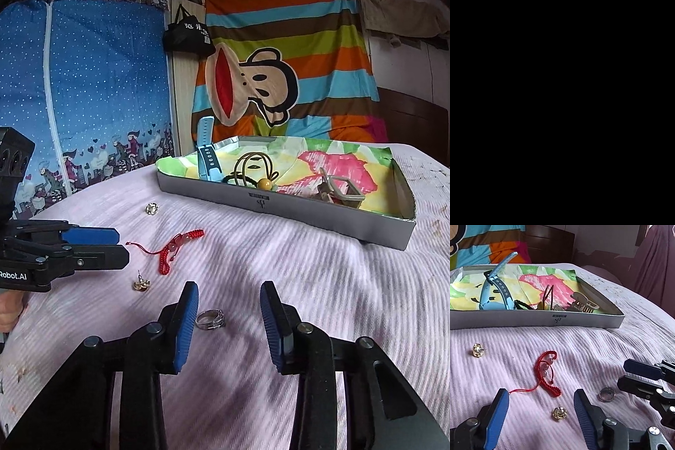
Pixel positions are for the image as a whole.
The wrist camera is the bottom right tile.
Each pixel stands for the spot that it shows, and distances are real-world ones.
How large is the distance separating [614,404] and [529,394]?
0.104 meters

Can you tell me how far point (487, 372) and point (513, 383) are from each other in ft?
0.091

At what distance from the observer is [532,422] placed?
0.113 metres

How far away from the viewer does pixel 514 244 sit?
1.198m

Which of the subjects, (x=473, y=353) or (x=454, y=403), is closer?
(x=454, y=403)

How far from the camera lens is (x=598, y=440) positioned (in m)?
0.063

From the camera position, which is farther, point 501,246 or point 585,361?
point 501,246

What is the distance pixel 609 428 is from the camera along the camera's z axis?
0.224ft

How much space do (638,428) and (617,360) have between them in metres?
0.107

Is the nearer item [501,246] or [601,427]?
[601,427]

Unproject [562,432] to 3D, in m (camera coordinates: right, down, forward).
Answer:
(0.002, 0.082, 0.117)

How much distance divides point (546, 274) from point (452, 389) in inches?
15.71

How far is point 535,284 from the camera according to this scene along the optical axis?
0.386 meters

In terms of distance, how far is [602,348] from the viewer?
23.4 cm

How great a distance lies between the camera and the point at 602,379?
191 mm

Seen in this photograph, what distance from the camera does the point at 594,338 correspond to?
0.244 meters

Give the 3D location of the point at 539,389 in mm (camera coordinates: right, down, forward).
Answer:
(-23, 54, 152)
